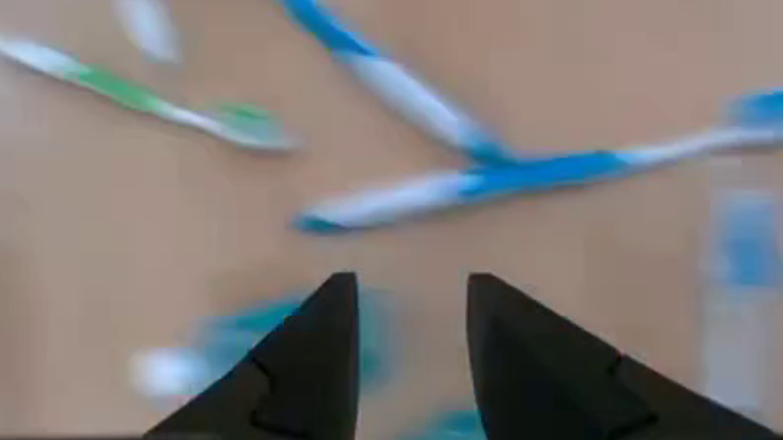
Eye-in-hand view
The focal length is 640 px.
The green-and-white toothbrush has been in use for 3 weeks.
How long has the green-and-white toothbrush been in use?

3 weeks

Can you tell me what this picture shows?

A blurry view of green-and-white and blue-and-white toothbrushes and some other blue, teal and white items on a tan surface, with two dark gripper fingers at the bottom.

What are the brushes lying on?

A plain tan surface

distance from camera to the green toothbrush located at (137, 93) (m)? A rough figure will do.

0.28

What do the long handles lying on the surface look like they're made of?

Plastic

How far left or right should I steer the arm to line up with the green toothbrush located at (137, 93) (m)? A rough figure will do. Count right as positive.

-0.11

